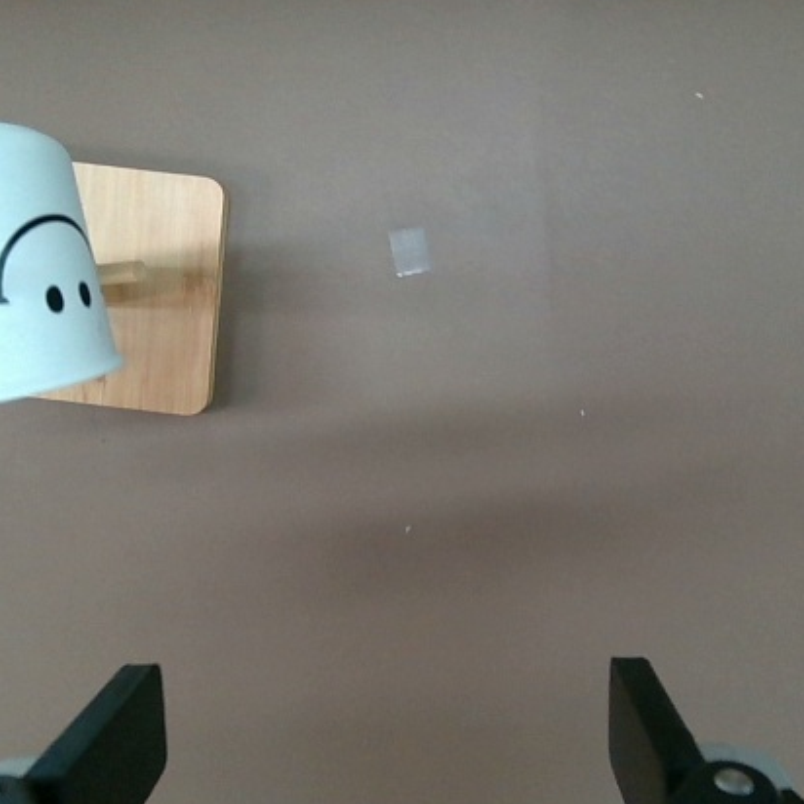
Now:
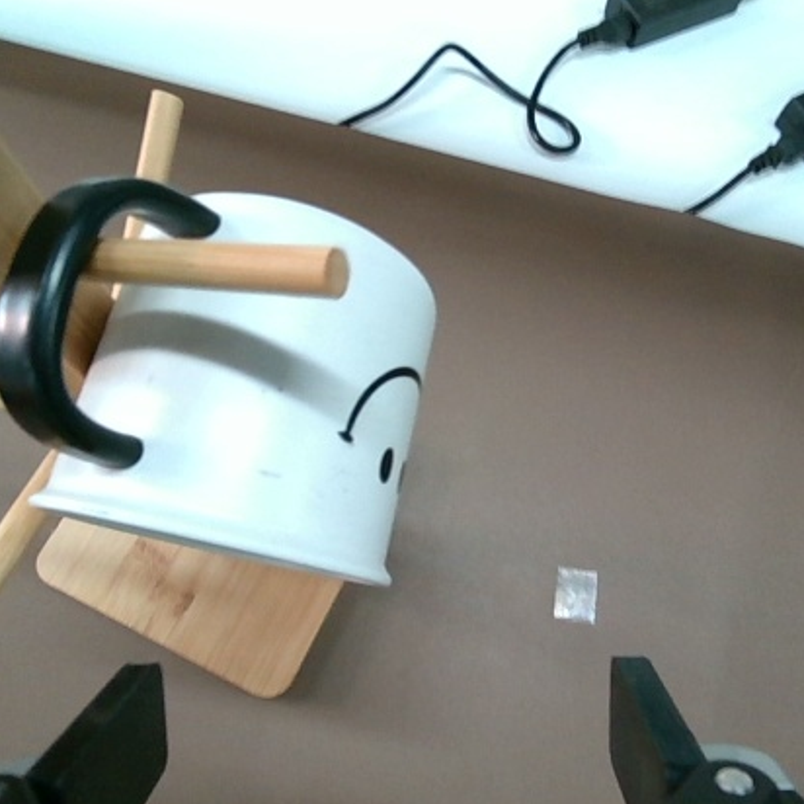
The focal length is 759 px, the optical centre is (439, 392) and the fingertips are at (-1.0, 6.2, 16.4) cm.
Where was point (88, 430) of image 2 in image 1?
out of view
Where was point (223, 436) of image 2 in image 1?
out of view
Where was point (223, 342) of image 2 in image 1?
out of view
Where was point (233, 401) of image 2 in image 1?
out of view
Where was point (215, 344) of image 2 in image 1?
out of view
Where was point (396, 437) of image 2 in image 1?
[55, 275]
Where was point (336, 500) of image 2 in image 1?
[18, 346]
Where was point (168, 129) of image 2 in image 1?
out of view
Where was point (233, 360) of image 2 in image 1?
out of view
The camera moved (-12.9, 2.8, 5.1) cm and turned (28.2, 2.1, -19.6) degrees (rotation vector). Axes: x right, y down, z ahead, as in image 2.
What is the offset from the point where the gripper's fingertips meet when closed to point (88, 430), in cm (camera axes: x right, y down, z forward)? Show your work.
Match in image 1: out of view, so can't triangulate
Estimated depth ~ 15.2 cm
Right of the camera = (x - centre x) * depth / focal length = (88 - 439) * 15.2 / 759 = -7.0 cm
Down from the camera = (y - centre y) * depth / focal length = (430 - 392) * 15.2 / 759 = 0.8 cm
Offset = (right, down, depth) - fingertips = (-7.0, 0.8, 15.2) - (-1.0, 6.2, 16.4) = (-6.0, -5.4, -1.2) cm
Is that point where the fingertips would close? no
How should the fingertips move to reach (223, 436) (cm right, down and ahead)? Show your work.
Match in image 1: out of view, so can't triangulate
Estimated depth ~ 16.8 cm
Right of the camera = (x - centre x) * depth / focal length = (223 - 439) * 16.8 / 759 = -4.8 cm
Down from the camera = (y - centre y) * depth / focal length = (436 - 392) * 16.8 / 759 = 1.0 cm
Offset = (right, down, depth) - fingertips = (-4.8, 1.0, 16.8) - (-1.0, 6.2, 16.4) = (-3.8, -5.2, 0.4) cm
Is that point where the fingertips would close? no
